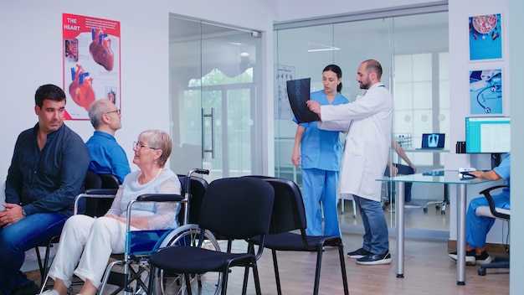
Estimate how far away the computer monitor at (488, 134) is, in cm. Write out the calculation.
Opposite edges: (465, 134), (510, 134)
True span ≈ 34.7 cm
Span in pixels = 510 - 465 = 45 px
Focal length ≈ 690 px
Depth = focal length × true span / span in pixels = 690 × 34.7 / 45 = 532.1 cm
